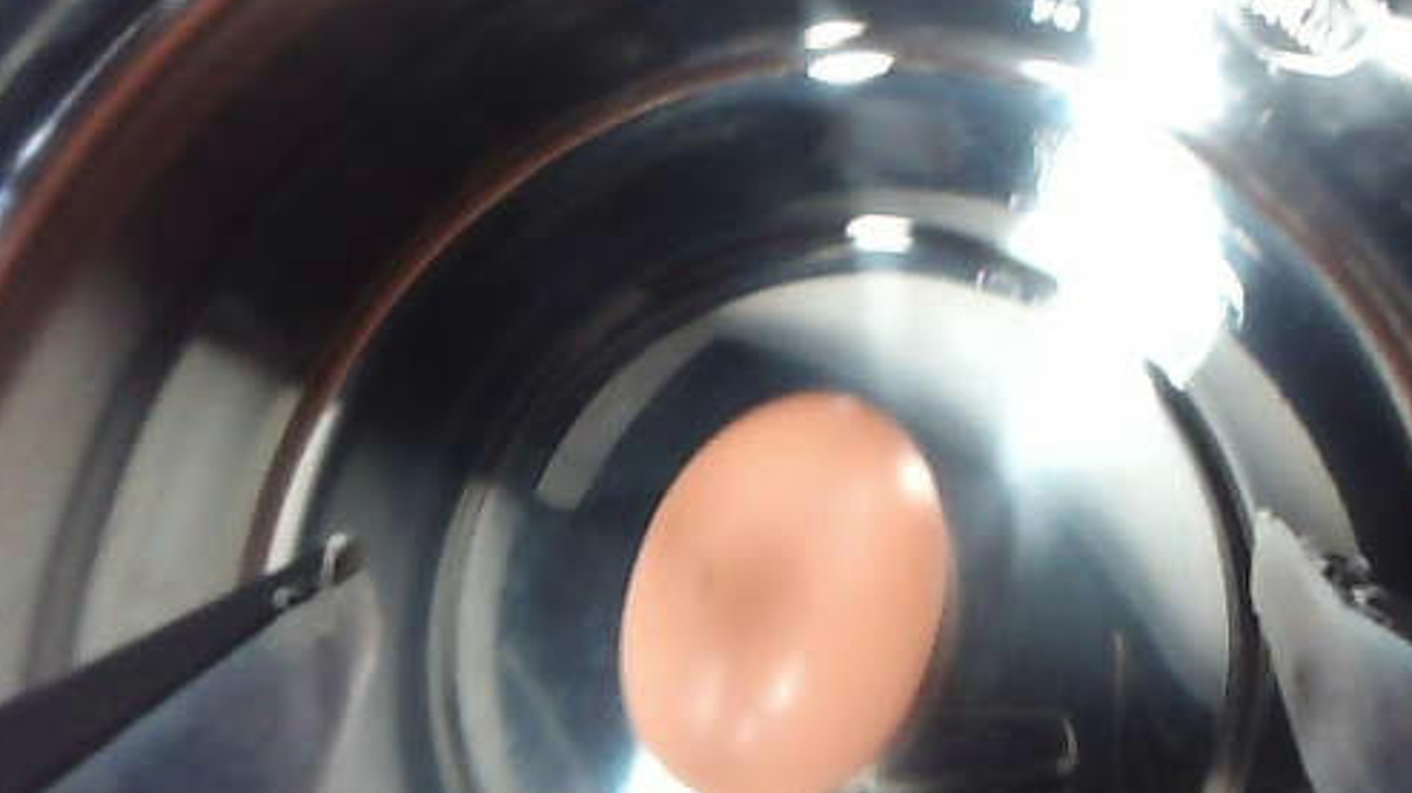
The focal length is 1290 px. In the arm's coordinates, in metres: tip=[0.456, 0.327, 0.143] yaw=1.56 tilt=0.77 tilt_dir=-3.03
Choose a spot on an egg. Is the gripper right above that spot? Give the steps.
Egg: pixel (783, 608)
Going straight down, the gripper lands at: (858, 634)
Gap right in the picture ≈ -0.009 m
Gap up in the picture ≈ 0.003 m
Picture right, in the arm's axes = (cos(yaw), sin(yaw)) = (cos(1.56), sin(1.56)) = (0.011, 1.000)
Picture up, in the arm's axes = (-sin(yaw), cos(yaw)) = (-1.000, 0.011)
Move = gap right * picture right + gap up * picture up = -0.009 * (0.011, 1.000) + 0.003 * (-1.000, 0.011) = (-0.003, -0.009) m
Target = tip + move = (0.456, 0.327) + (-0.003, -0.009) = (0.453, 0.318) m
Distance to move = sqrt((-0.003)^2 + (-0.009)^2) = 0.009 m
Lined up (within 0.02 m)? 0.009 < 0.02, so yes
